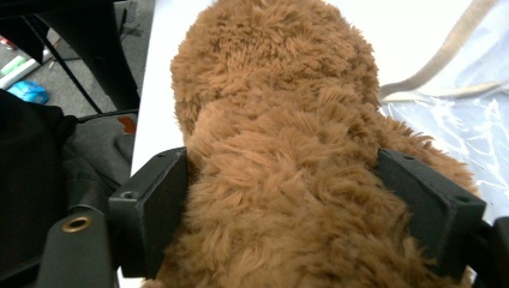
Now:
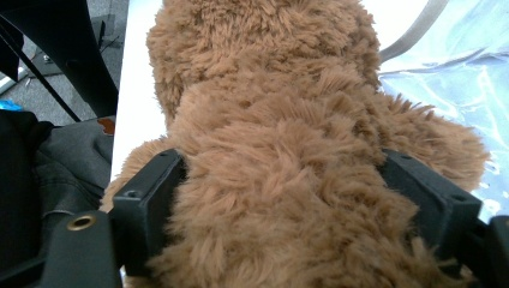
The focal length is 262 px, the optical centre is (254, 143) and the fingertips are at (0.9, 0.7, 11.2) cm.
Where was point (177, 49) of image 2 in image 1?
[197, 72]
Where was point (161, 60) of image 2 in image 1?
[182, 82]
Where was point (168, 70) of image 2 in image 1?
[188, 90]
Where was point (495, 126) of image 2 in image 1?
[496, 162]
